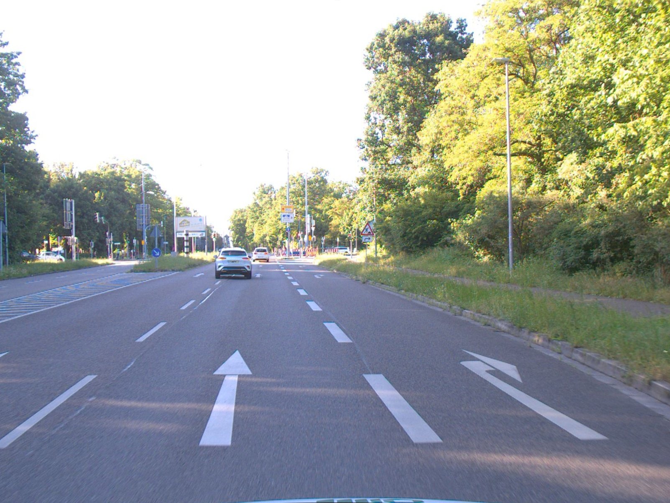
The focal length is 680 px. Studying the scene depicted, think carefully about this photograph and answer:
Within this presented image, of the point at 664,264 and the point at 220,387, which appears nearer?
the point at 220,387

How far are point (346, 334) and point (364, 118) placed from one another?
49810mm

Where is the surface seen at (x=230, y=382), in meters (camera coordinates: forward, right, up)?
(7.85, -1.21, -1.44)

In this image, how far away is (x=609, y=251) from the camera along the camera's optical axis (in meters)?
21.1

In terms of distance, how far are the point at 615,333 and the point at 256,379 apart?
5127mm

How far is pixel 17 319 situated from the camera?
14.9m

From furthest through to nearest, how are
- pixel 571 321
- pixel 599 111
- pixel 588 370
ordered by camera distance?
1. pixel 599 111
2. pixel 571 321
3. pixel 588 370

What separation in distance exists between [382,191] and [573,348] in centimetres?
4998

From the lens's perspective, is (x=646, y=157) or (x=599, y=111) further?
(x=599, y=111)

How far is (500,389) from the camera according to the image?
7587 millimetres

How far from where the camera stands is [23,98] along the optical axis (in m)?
59.7

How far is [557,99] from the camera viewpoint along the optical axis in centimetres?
1994

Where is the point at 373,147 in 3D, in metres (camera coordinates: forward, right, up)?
(60.59, 3.48, 8.89)

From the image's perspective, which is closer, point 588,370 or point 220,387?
point 220,387

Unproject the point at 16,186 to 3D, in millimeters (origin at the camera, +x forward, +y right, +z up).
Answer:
(61345, -28902, 5605)

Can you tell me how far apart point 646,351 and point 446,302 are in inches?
414

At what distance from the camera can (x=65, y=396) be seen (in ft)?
23.4

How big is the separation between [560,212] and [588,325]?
17.8 meters

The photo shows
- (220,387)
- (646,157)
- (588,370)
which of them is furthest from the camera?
(646,157)

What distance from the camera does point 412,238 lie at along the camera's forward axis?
50606 mm

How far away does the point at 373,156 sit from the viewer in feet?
199

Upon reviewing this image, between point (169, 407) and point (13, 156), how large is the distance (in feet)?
194

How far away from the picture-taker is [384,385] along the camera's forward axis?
7.86 m
